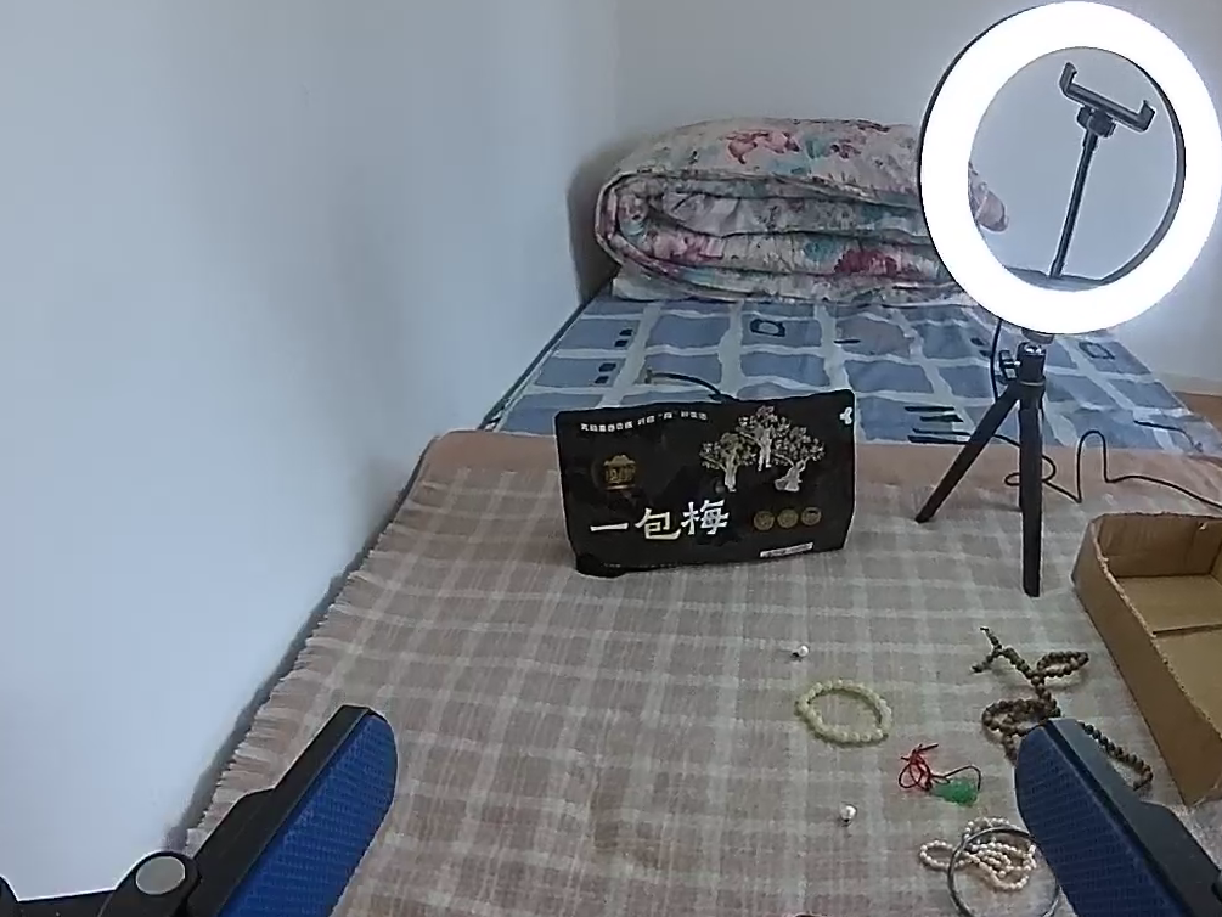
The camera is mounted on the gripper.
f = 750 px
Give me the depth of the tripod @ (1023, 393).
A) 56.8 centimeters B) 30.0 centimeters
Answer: A
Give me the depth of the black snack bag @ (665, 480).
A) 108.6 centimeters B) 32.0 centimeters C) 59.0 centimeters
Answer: C
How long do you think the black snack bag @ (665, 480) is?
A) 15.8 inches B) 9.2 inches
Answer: B
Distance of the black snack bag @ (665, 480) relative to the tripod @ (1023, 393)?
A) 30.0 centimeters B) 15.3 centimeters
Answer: A
